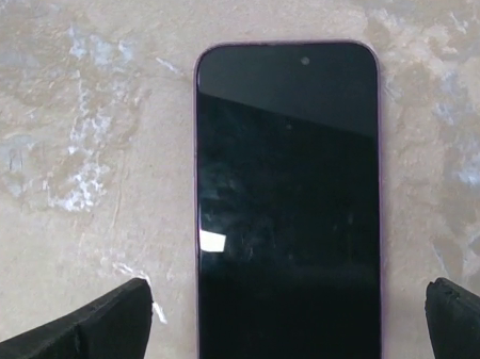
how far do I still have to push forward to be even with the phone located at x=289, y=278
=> Approximately 18 millimetres.
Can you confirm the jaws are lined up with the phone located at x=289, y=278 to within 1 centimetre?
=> No.
